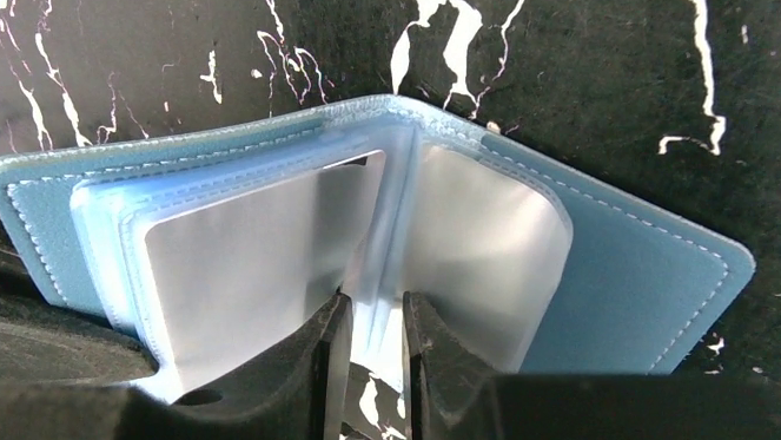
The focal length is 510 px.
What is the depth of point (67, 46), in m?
0.191
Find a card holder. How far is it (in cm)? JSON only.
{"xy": [366, 190], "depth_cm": 12.8}
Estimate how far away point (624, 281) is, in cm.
11.1
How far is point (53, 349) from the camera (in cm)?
10.7
